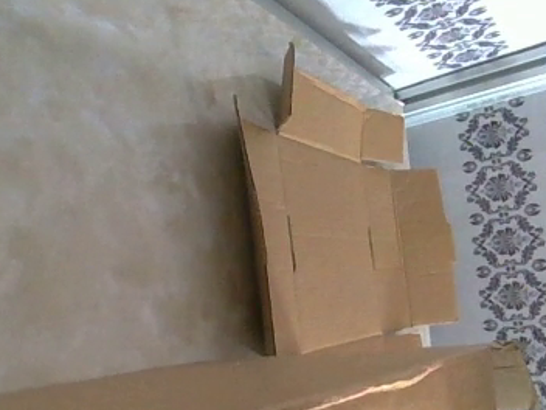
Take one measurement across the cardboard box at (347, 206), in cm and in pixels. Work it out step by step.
True size: about 19.0 cm
Edges: (334, 93), (364, 337)
Size in the image = sqrt((364 - 334)^2 + (337 - 93)^2) = 246 px
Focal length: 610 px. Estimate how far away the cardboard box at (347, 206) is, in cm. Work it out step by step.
Distance from the camera = focal length * true size / size in the image = 610 * 19.0 / 246 = 47.1 cm
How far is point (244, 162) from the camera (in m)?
0.357
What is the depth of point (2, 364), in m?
0.227
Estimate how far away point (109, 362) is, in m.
0.271
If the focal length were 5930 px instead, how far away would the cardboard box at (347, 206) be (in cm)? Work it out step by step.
Distance from the camera = focal length * true size / size in the image = 5930 * 19.0 / 246 = 458.0 cm
